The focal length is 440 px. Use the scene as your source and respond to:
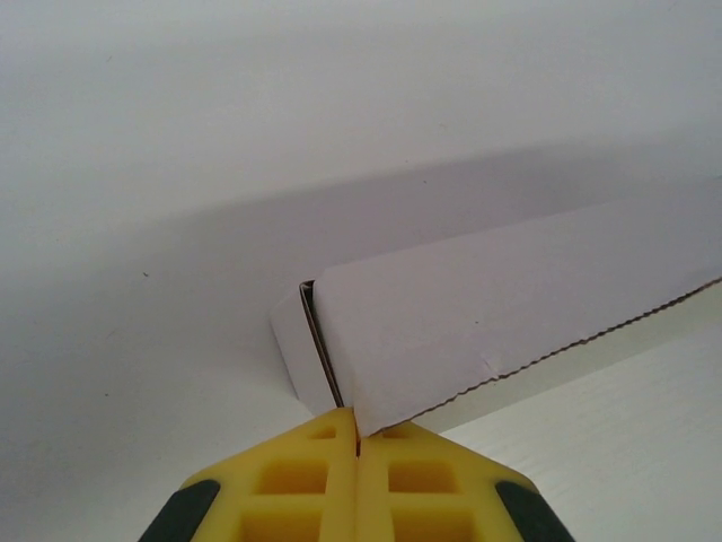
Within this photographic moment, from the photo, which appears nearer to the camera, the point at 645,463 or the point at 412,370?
the point at 412,370

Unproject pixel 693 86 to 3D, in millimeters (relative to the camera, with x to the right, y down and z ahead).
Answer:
(213, -117, 278)

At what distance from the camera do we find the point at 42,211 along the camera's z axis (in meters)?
0.171

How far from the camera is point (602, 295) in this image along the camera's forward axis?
0.354ft

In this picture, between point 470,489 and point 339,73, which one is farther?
point 339,73

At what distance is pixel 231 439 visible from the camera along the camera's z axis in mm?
174

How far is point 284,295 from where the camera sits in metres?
0.189

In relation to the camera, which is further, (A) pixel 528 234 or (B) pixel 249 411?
(B) pixel 249 411

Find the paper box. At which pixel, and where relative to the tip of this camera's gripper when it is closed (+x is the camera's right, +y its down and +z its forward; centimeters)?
(508,306), offset (3.3, -2.6, 0.8)

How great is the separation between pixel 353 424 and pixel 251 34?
0.636ft

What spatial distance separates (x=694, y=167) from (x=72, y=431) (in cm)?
34.7

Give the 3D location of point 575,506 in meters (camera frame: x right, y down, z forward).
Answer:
(0.103, 0.110, 0.205)

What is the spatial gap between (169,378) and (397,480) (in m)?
0.128

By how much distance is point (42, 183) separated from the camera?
6.82 inches

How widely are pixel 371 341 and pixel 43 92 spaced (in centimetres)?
18.2

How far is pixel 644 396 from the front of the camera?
0.226 m

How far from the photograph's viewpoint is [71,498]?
0.157m

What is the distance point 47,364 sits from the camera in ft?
0.532
